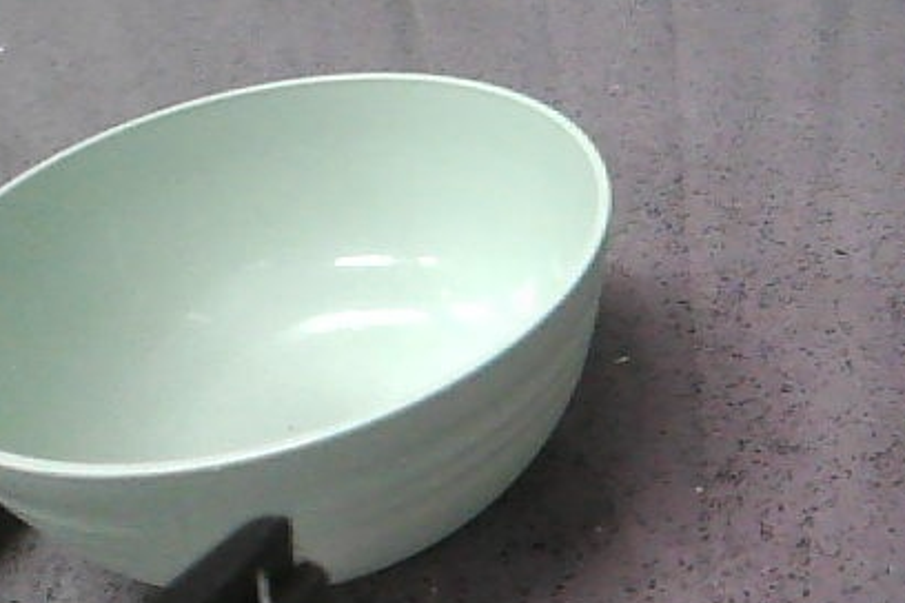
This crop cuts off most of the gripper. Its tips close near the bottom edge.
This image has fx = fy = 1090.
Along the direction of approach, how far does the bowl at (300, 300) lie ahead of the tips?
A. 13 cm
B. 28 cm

B

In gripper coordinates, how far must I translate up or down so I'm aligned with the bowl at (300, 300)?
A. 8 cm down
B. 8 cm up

A

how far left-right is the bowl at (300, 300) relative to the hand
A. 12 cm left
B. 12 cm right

A

